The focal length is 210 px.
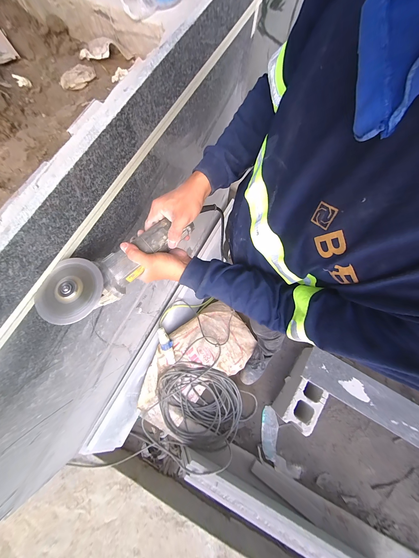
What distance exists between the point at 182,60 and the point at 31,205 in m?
0.384

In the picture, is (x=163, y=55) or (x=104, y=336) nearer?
(x=163, y=55)

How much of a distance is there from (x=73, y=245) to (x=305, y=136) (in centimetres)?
37.1

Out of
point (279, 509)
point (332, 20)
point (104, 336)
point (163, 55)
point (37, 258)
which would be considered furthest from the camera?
point (279, 509)

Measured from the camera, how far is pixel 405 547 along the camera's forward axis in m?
1.012

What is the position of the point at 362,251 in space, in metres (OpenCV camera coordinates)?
(0.134, -0.024, 0.180)

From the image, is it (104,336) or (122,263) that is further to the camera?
(104,336)

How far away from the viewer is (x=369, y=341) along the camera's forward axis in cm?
19.4

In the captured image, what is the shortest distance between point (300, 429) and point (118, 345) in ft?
3.193

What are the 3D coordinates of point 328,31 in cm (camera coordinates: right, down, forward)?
(10.5, -21.7, 18.0)

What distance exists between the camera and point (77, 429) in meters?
0.811

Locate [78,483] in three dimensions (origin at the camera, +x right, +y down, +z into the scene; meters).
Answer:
(-0.732, 1.142, 1.145)

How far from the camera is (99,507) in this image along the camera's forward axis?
111.9cm

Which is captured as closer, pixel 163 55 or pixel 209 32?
pixel 163 55

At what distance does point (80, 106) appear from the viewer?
2.178 ft

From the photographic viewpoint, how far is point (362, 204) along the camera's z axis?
6.78 inches

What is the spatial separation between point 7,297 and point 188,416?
116.3cm

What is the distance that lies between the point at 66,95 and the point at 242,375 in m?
1.423

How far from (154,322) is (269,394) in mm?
833

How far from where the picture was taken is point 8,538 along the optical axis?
109.2 centimetres

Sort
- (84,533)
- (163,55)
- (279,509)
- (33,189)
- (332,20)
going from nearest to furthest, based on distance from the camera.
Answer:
(332,20) → (163,55) → (33,189) → (279,509) → (84,533)

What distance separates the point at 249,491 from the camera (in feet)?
3.052

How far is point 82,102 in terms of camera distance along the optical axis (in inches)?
26.13
